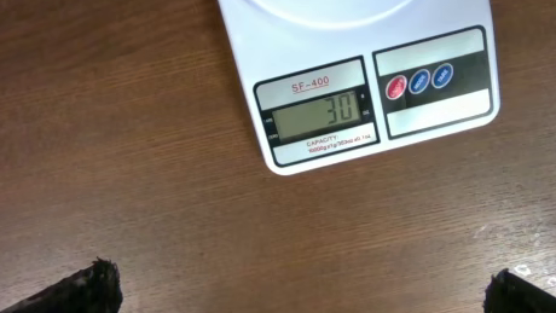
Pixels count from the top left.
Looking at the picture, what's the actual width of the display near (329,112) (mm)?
18
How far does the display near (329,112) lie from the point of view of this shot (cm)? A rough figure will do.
24
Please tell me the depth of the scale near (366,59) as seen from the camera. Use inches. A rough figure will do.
9
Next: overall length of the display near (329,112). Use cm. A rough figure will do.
5
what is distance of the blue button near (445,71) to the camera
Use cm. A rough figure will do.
24
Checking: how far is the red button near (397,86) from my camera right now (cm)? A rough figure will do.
24
